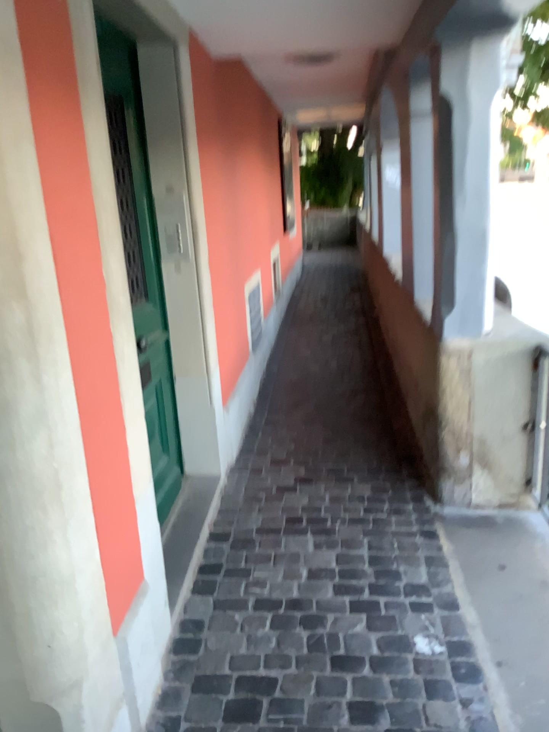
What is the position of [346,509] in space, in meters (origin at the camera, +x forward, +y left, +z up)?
(2.69, -0.32, -0.67)

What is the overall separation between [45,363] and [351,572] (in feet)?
4.92

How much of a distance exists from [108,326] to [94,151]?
17.0 inches

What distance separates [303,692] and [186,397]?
4.53 ft

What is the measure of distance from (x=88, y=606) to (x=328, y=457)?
1.99 metres

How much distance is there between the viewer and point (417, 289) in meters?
3.25

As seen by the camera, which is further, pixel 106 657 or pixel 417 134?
pixel 417 134

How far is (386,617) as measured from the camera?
1998 mm

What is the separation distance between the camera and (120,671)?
1519 millimetres

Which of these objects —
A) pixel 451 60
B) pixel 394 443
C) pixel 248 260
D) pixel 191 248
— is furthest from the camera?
pixel 248 260

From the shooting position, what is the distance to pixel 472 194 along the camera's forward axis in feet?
7.58

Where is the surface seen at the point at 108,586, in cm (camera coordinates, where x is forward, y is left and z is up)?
(147, 40, -55)

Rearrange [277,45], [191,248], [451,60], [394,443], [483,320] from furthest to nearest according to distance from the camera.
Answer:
[394,443]
[277,45]
[191,248]
[483,320]
[451,60]

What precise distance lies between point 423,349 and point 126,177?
168 cm

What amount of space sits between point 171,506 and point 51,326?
1.52 metres

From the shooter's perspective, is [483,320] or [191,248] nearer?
[483,320]

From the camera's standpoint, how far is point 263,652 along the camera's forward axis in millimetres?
1869

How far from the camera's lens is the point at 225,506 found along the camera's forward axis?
9.07ft

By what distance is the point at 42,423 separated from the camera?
119cm

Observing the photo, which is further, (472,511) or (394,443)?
(394,443)

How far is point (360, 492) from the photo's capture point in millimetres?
2838

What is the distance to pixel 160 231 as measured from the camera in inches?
104

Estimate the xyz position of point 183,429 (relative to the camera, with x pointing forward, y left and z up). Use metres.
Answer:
(2.75, 0.41, -0.32)
